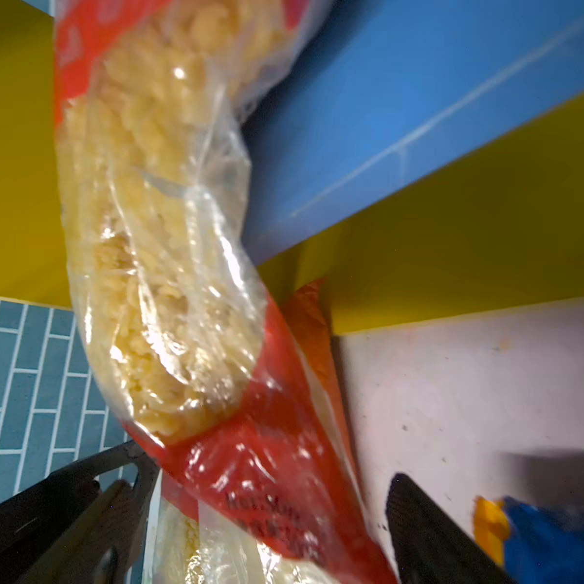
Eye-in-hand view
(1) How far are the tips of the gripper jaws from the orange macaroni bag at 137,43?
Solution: I estimate 11.0 centimeters.
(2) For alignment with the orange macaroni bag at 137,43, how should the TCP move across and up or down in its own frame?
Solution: The gripper should go 2.5 centimeters to the left and 10.3 centimeters up.
